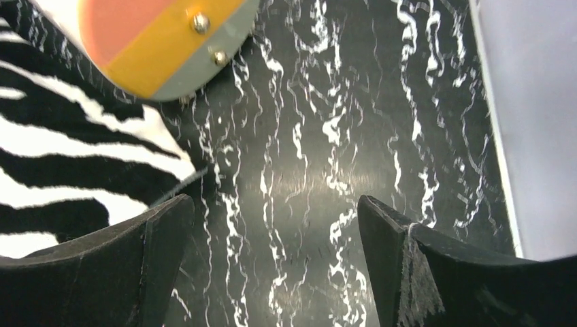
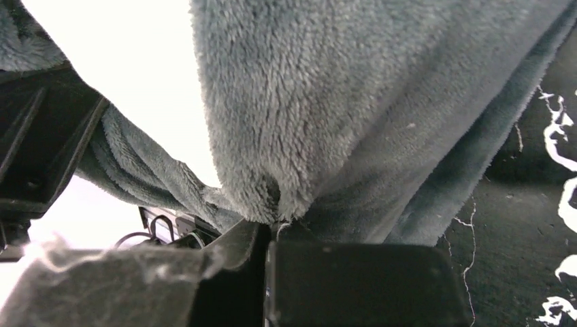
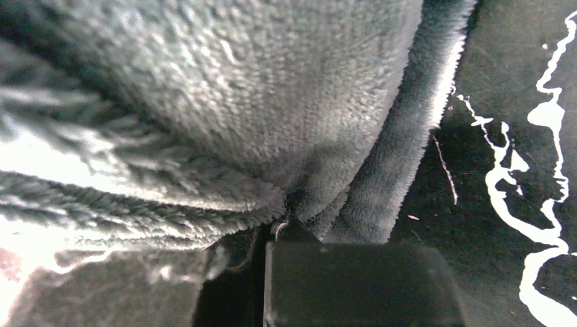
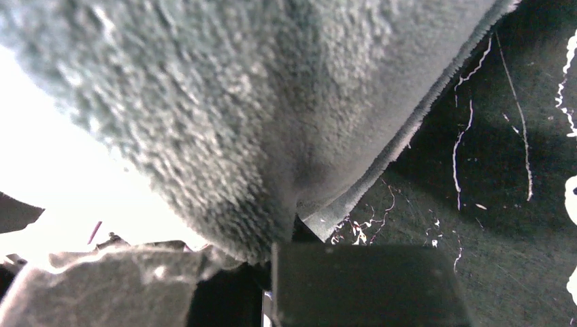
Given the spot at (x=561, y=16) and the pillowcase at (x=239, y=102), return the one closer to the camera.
the pillowcase at (x=239, y=102)
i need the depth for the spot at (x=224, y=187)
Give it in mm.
67 millimeters
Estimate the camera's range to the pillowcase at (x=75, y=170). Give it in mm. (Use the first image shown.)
268 millimeters
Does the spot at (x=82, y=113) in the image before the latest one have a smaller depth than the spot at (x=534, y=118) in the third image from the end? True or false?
true
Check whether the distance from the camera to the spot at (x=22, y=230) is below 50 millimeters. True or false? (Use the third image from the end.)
false
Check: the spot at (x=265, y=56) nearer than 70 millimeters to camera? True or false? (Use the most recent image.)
true
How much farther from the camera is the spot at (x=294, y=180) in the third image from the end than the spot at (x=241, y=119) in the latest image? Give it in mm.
32 millimeters
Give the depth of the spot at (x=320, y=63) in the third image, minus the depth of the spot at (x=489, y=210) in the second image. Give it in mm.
-121 millimeters
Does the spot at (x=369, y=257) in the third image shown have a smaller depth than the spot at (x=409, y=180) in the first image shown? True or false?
true
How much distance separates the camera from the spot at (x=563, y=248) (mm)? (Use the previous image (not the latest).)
88 millimeters
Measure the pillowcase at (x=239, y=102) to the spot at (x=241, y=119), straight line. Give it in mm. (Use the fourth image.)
4 millimeters
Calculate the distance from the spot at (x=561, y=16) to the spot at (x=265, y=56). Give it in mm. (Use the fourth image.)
108 millimeters
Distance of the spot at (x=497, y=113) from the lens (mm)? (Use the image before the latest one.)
85 millimeters
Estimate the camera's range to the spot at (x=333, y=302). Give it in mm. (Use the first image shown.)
409 millimeters
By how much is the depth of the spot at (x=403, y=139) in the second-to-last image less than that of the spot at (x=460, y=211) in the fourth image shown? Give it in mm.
46 millimeters
